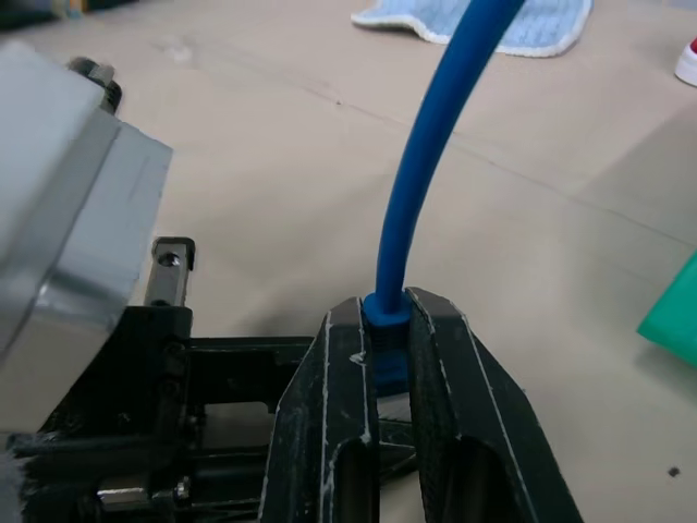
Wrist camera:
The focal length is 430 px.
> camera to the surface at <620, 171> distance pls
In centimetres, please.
22.2 cm or so.
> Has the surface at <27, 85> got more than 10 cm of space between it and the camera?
No
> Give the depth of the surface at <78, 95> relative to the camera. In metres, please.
0.073 m.
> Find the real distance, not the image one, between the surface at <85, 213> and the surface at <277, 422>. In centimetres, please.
About 4.3 cm apart.
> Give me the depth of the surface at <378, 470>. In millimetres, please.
About 59 mm.
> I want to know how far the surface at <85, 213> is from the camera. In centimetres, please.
6.5 cm or so.
